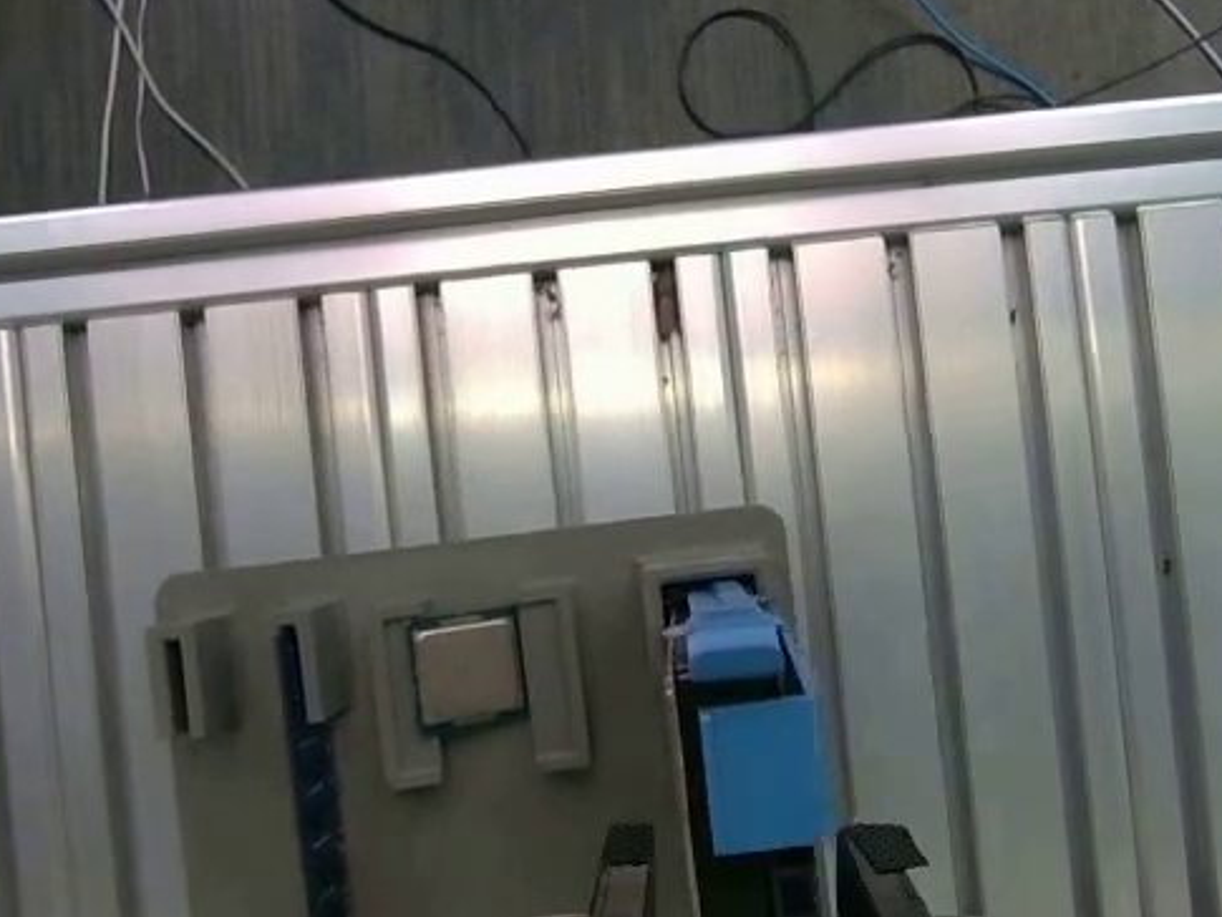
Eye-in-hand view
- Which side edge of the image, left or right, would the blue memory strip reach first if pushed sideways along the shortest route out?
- Left.
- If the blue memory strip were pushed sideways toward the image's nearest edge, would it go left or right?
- Left.
